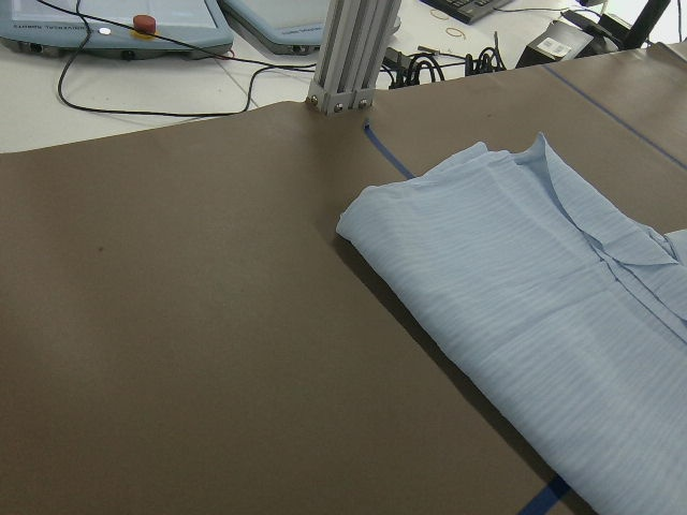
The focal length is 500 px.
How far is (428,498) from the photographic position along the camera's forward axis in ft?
0.91

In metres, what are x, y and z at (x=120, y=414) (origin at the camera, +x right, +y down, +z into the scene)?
(-0.120, 0.083, 0.268)

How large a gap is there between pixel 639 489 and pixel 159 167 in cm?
40.0

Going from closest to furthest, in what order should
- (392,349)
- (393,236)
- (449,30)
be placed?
(392,349), (393,236), (449,30)

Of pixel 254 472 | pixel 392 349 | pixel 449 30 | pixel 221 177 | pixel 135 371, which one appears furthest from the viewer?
pixel 449 30

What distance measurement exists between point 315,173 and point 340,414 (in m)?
0.23

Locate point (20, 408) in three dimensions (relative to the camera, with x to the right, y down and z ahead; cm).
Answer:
(-16.8, 7.7, 25.8)

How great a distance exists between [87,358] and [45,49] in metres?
0.53

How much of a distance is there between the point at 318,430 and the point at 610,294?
28.9cm

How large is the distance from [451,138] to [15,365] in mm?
448

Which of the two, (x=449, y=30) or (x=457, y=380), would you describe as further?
(x=449, y=30)

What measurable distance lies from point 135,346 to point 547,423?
25.6 centimetres

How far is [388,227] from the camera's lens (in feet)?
1.25

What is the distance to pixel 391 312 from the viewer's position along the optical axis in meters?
0.36

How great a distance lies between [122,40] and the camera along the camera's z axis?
0.65 meters

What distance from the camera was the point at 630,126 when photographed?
0.69m

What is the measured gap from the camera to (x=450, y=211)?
453 mm

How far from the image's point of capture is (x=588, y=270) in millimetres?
445

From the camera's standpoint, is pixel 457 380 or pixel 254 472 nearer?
pixel 254 472

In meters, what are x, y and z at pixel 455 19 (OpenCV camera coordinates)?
(0.243, -0.525, 1.087)

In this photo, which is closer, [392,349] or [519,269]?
[392,349]

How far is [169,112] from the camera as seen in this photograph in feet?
2.06

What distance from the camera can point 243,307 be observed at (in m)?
0.33
